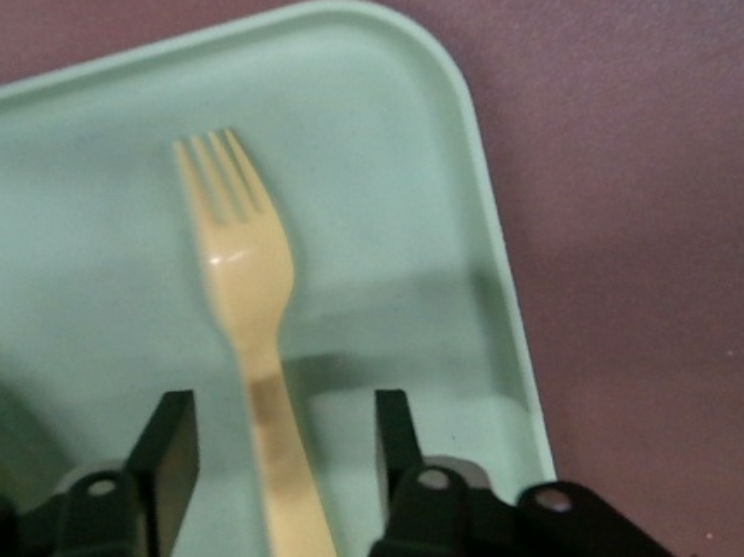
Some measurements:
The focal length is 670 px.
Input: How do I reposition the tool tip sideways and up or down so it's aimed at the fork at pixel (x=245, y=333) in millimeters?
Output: The horizontal and vertical correction to target the fork at pixel (x=245, y=333) is 10 mm to the left and 20 mm up.
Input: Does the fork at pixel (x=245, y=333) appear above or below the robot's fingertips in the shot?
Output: In the shot, the fork at pixel (x=245, y=333) is above the robot's fingertips.
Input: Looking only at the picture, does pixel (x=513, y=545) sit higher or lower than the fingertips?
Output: In the picture, pixel (x=513, y=545) appears lower than the fingertips.
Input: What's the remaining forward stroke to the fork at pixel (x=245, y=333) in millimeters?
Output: Only counting the approach direction, the fork at pixel (x=245, y=333) is forward of the fingertip plane by 8 mm.
